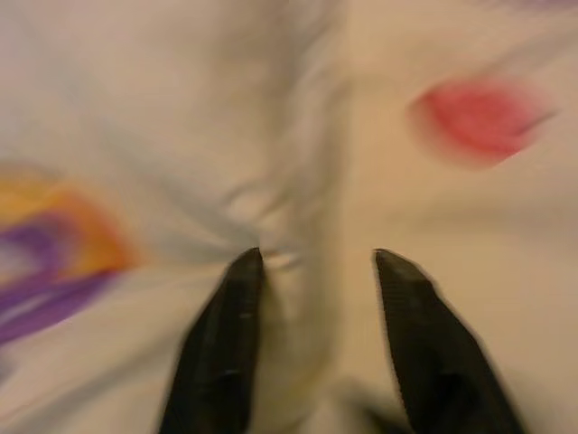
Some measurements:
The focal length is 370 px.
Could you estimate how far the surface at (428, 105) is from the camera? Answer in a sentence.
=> Looking through the camera, the surface at (428, 105) is about 21.6 centimetres away.
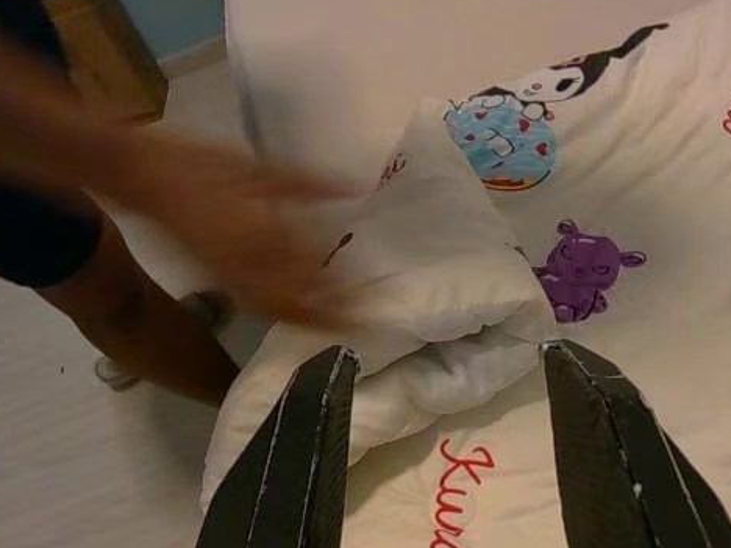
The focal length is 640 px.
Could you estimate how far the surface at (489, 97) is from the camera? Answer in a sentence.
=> Looking through the camera, the surface at (489, 97) is about 70.2 centimetres away.
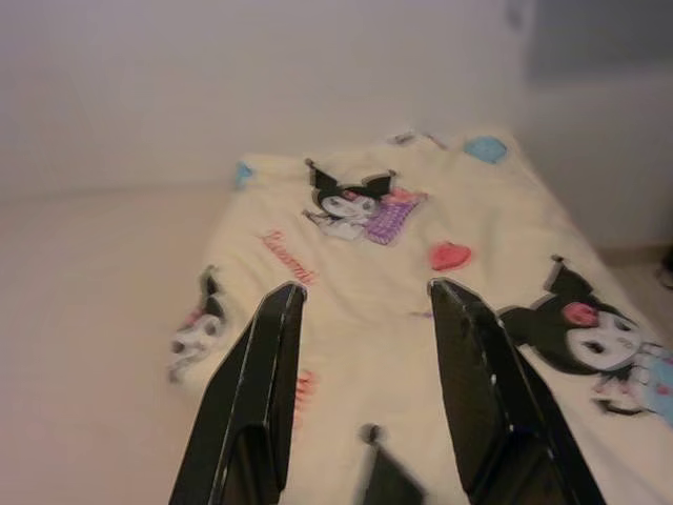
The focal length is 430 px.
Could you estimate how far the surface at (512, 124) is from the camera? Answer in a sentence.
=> Looking through the camera, the surface at (512, 124) is about 97.1 centimetres away.
